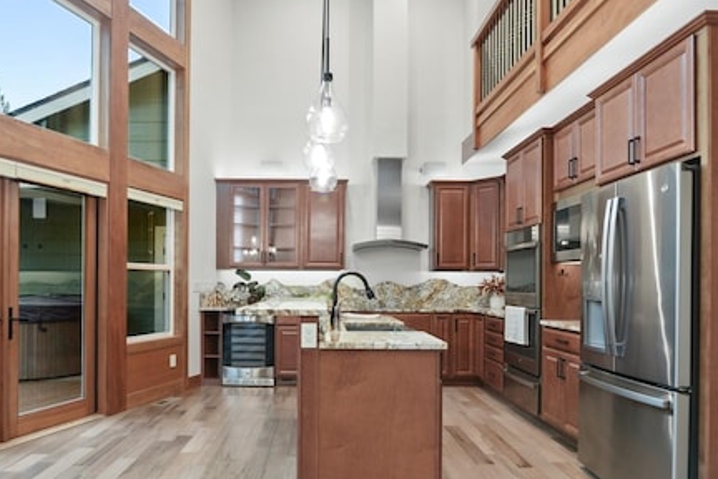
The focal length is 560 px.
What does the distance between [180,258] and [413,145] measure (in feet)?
11.1

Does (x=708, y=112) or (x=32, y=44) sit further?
(x=32, y=44)

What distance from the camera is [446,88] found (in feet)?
25.0

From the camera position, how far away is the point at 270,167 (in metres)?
7.47

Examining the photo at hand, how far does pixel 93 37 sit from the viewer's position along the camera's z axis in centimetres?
504

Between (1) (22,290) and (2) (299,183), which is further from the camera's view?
(2) (299,183)

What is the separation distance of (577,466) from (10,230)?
4396 millimetres

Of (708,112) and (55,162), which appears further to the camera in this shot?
(55,162)

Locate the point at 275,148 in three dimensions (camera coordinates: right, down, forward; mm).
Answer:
(-1143, -1216, 7557)

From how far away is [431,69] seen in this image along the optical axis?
301 inches

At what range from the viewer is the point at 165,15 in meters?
6.09

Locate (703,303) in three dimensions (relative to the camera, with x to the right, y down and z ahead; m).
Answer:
(1.67, 0.31, 2.78)

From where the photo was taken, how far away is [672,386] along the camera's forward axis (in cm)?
281

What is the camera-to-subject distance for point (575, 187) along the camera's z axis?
4.72 metres

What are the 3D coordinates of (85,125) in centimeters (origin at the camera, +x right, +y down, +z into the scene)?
(-245, -102, 494)

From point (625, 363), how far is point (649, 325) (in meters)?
0.31

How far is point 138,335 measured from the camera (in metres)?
5.53

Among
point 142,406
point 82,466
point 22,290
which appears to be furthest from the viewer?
point 142,406

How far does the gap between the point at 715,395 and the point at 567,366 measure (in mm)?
1538

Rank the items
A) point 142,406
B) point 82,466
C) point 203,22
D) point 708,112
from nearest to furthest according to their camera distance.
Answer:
1. point 708,112
2. point 82,466
3. point 142,406
4. point 203,22

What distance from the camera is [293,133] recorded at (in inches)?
299

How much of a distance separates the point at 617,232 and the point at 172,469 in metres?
3.10

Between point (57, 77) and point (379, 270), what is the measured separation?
428 centimetres
